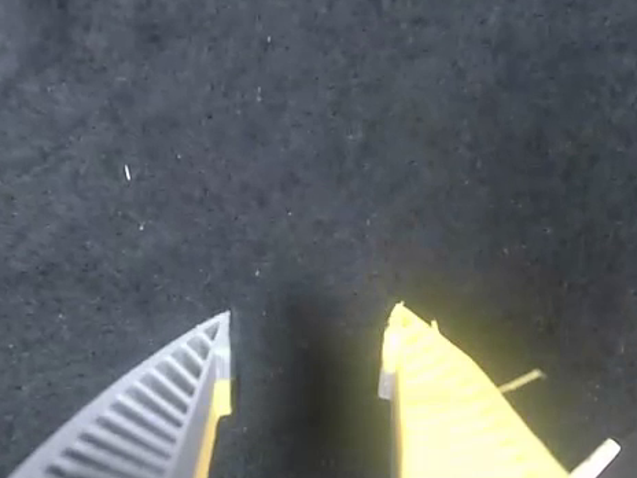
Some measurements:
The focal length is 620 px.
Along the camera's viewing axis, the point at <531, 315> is 162mm out.
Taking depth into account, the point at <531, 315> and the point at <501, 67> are 62mm apart.
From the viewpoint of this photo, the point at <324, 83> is 142mm away.
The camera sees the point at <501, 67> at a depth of 148mm.
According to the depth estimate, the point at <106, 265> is 144mm from the camera.
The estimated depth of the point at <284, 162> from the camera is 145mm.
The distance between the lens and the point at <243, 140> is 142mm.
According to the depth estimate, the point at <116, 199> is 141mm from the camera.
